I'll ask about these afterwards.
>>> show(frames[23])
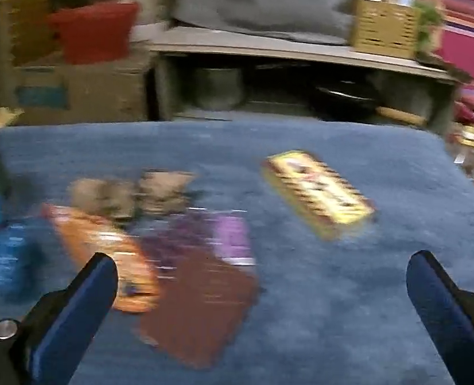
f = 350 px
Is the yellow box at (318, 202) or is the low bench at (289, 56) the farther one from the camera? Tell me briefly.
It's the low bench.
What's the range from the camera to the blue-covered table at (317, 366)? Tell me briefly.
That's 21.6 centimeters.
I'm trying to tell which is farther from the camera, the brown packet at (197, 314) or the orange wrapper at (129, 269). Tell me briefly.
The orange wrapper is the farther one.
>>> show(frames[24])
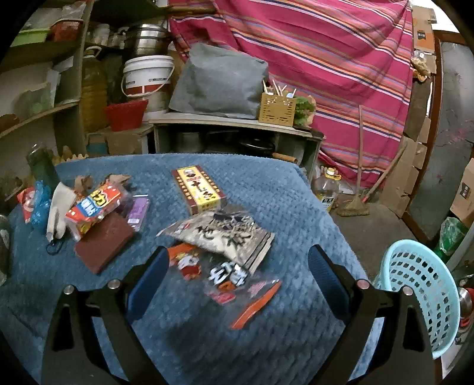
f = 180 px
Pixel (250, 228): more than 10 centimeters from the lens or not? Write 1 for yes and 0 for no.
1
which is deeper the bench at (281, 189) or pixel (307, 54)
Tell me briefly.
Pixel (307, 54) is more distant.
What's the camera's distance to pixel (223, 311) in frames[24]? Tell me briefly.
14.7 centimeters, roughly.
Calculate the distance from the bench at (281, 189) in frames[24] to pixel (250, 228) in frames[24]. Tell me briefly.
It's about 15.8 centimeters.
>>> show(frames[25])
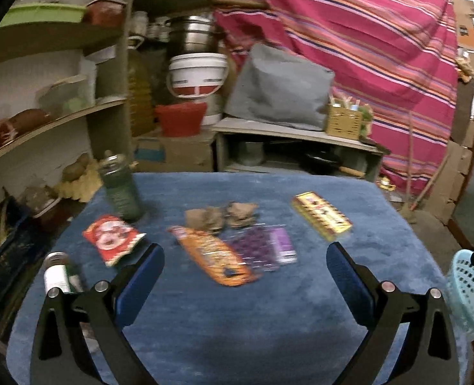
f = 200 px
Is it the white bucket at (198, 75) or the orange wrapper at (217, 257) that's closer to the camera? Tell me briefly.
It looks like the orange wrapper is nearer.
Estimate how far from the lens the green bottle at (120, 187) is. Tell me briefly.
About 26.7 centimeters.
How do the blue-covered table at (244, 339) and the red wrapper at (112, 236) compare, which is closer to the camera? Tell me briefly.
The blue-covered table is closer to the camera.
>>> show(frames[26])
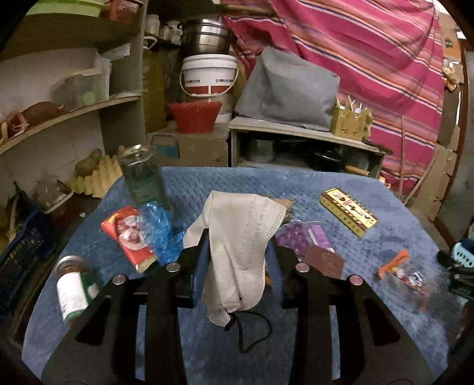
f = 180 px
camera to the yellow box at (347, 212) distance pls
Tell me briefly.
I'd estimate 28.7 centimeters.
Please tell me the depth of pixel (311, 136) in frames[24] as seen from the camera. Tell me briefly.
Looks like 68.4 centimeters.
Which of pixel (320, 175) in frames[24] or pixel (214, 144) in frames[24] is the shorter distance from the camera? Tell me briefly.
Pixel (214, 144) in frames[24] sits closer.
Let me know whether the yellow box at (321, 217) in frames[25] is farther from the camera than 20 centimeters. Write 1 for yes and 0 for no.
1
